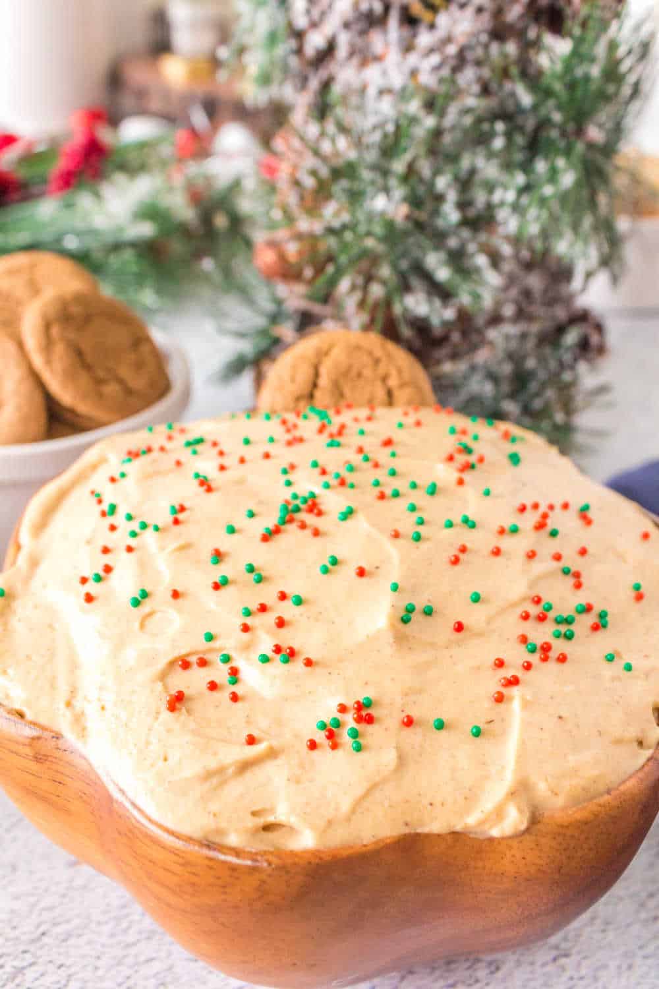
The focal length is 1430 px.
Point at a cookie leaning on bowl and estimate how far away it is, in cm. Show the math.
Pixel: (344, 373)
Opposite edges: (266, 379), (426, 373)
Size in the image = √((426 - 266)² + (379 - 373)²) = 160 px
True size ≈ 4.7 cm
Distance = focal length × true size / size in the image = 1430 × 4.7 / 160 = 42.0 cm
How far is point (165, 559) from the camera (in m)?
0.343
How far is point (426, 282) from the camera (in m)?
0.502
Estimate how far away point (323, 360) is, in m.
0.421
